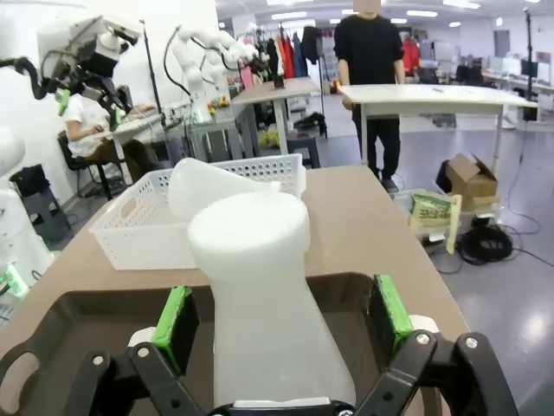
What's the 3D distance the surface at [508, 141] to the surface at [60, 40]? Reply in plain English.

The distance from the surface at [508, 141] to the surface at [60, 40] is 450 centimeters.

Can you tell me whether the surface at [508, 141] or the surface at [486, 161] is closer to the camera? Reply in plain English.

When the surface at [508, 141] and the surface at [486, 161] are compared by distance to the camera, the closer is the surface at [486, 161].

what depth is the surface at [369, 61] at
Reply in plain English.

The estimated depth of the surface at [369, 61] from the camera is 195 centimeters.

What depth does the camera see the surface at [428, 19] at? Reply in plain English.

From where the picture was taken, the surface at [428, 19] is about 466 centimeters away.

